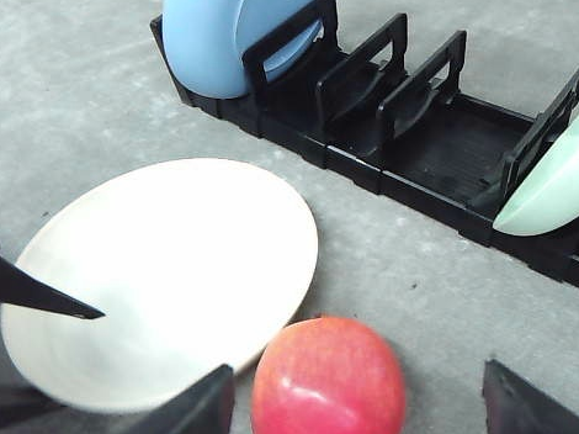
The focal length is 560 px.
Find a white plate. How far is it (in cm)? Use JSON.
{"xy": [194, 249], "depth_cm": 40.1}
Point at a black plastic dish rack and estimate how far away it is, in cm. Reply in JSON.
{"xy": [449, 153], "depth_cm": 42.4}
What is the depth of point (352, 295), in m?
0.362
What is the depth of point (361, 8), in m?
0.578
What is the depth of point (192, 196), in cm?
42.6
